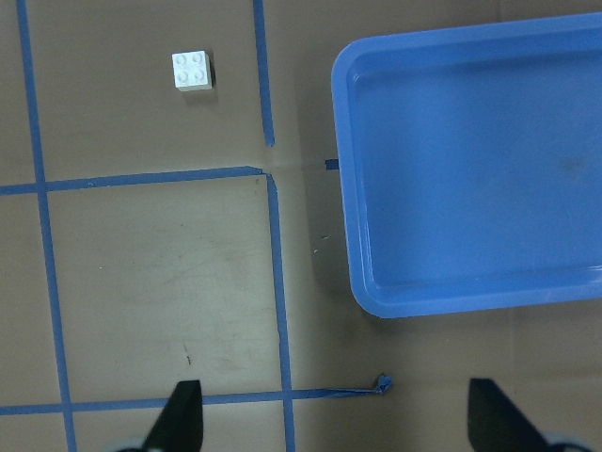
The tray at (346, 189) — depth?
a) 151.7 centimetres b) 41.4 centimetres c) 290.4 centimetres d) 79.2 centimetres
b
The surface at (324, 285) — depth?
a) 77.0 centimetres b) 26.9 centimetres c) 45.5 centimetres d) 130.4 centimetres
c
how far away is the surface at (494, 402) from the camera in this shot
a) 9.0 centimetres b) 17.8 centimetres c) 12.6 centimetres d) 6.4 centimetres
c
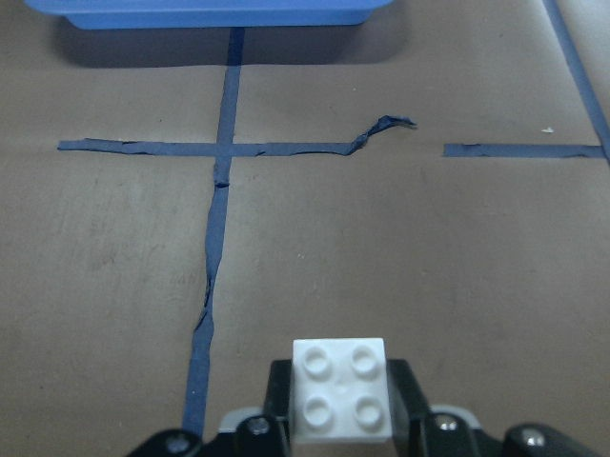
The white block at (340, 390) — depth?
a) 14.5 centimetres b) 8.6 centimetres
a
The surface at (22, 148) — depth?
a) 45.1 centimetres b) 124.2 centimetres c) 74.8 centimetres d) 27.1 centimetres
d
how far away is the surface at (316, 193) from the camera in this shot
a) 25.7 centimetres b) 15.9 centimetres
a
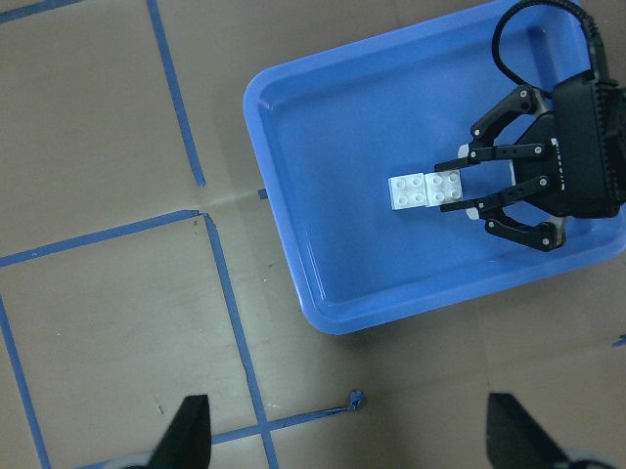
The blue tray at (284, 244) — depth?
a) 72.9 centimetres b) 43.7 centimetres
b
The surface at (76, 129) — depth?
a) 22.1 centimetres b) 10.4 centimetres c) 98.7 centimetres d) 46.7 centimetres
d
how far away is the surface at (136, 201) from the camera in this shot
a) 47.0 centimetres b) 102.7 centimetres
a
